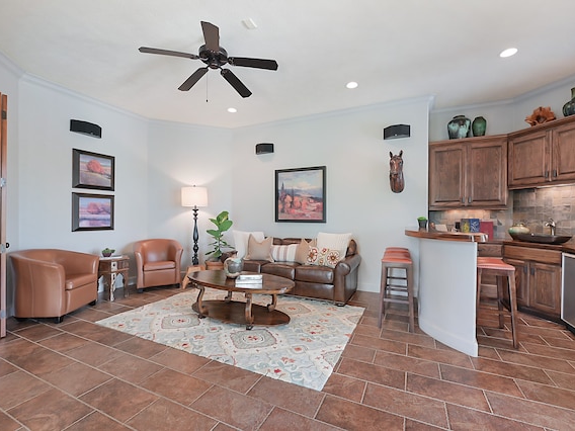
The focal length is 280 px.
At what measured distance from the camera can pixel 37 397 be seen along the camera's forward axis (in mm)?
1952

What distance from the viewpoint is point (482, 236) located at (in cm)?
234

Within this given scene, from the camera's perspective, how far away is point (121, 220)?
496 cm

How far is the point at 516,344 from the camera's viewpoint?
2549mm

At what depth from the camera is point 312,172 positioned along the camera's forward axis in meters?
5.05

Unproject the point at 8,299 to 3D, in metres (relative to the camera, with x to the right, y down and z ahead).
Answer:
(-3.33, 1.01, 3.45)

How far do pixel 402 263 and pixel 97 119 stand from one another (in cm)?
500

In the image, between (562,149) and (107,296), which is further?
(107,296)

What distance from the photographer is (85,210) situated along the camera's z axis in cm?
444

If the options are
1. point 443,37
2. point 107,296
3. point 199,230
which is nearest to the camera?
point 443,37

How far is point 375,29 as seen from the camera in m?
2.64

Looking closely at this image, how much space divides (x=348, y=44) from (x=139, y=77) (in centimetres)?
268

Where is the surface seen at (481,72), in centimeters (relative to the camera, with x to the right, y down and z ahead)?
(239, -176, 339)

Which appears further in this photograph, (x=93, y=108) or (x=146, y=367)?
(x=93, y=108)

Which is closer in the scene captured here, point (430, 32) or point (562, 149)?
point (430, 32)

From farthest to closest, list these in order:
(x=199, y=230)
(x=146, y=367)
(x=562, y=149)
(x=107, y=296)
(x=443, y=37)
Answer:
(x=199, y=230), (x=107, y=296), (x=562, y=149), (x=443, y=37), (x=146, y=367)

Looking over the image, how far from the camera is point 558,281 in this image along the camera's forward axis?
10.2ft

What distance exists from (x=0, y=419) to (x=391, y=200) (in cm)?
458

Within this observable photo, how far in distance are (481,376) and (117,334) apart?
11.0ft

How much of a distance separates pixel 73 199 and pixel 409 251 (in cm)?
514

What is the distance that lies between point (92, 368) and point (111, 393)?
47 cm

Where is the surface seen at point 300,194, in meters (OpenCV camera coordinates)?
(0.24, -0.38, 5.15)

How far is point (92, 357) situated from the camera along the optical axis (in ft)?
8.14
